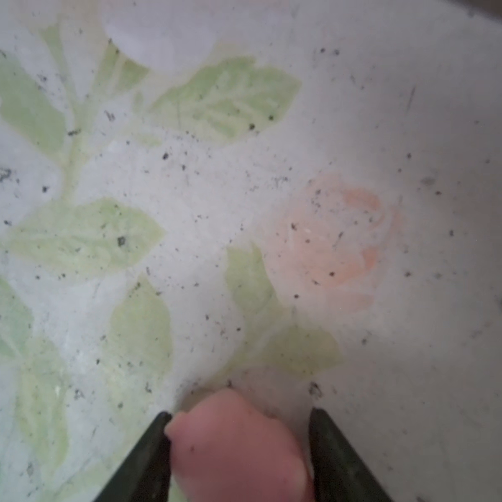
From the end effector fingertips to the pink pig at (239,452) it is 0.016 m.
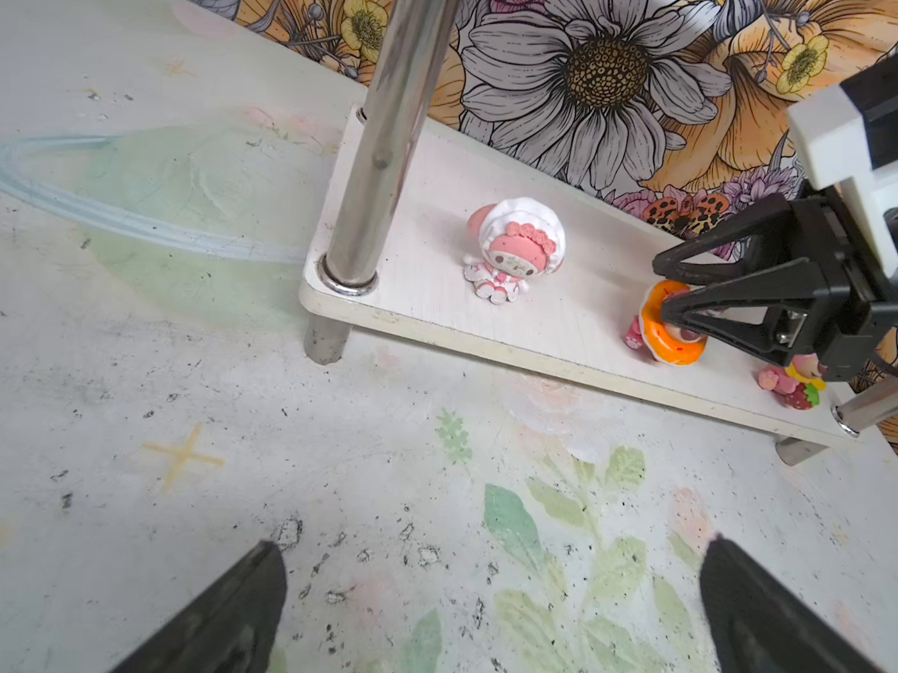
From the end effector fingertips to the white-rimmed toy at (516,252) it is 0.167 m.
